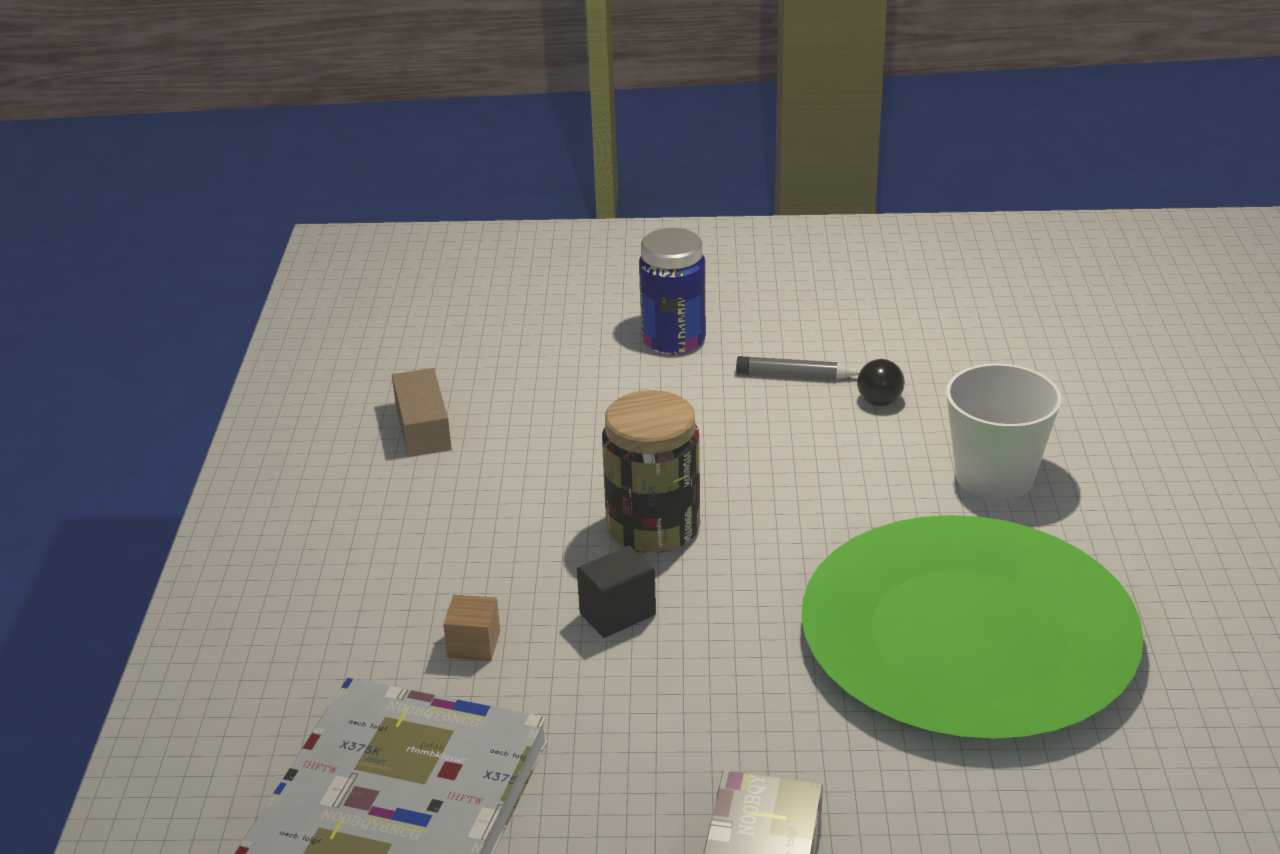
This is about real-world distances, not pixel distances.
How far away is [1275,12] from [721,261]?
92.81 inches

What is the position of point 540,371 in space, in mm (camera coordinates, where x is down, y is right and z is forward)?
(-51, -92, 1590)

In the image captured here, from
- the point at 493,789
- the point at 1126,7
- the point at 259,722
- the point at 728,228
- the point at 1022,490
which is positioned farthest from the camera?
the point at 1126,7

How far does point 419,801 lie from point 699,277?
61.7 cm

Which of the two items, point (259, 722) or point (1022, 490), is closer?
point (259, 722)

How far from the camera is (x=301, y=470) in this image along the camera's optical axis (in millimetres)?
1472

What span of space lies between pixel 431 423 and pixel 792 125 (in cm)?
132.6

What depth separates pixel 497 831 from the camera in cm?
112.2

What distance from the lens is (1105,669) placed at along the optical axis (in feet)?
4.010

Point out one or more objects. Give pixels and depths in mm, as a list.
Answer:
- plate (972,626): 1278 mm
- marker (793,368): 1558 mm

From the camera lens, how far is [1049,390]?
1401mm

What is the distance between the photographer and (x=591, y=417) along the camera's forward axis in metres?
1.526

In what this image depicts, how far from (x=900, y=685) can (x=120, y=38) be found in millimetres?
2775

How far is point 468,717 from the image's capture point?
3.893 ft

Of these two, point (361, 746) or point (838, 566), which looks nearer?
point (361, 746)

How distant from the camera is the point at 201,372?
2760 millimetres

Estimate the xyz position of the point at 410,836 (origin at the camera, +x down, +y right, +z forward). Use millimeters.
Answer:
(262, -147, 1099)

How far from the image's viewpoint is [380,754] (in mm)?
1160
